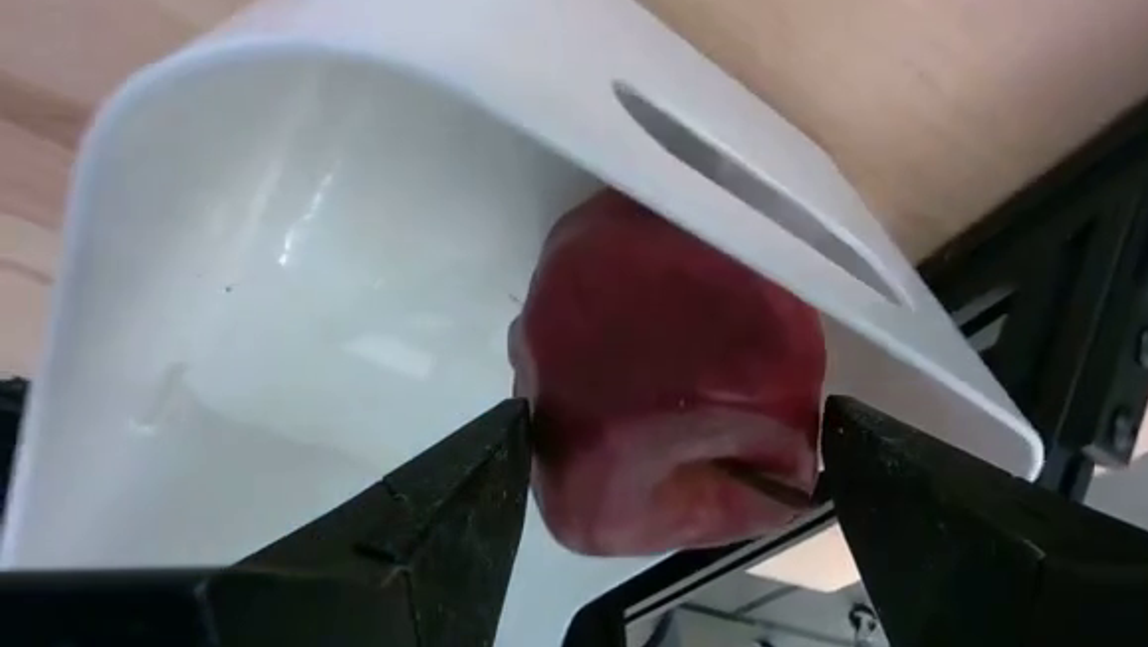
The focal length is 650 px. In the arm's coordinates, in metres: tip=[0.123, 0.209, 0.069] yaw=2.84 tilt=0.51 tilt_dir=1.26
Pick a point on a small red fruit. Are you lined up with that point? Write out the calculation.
Small red fruit: at (675, 374)
Where the gripper would land: (697, 434)
Error right in the picture ≈ -0.004 m
Error up in the picture ≈ 0.012 m
Picture right, in the arm's axes = (cos(yaw), sin(yaw)) = (cos(2.84), sin(2.84)) = (-0.955, 0.297)
Picture up, in the arm's axes = (-sin(yaw), cos(yaw)) = (-0.297, -0.955)
Move = error right · picture right + error up · picture up = -0.004 · (-0.955, 0.297) + 0.012 · (-0.297, -0.955) = (0.000, -0.013) m
Goal = tip + move = (0.123, 0.209) + (0.000, -0.013) = (0.123, 0.196) m
Distance to move = √(0.000² + (-0.013)²) = 0.013 m
Lined up (within 0.02 m)? 0.013 < 0.02, so yes
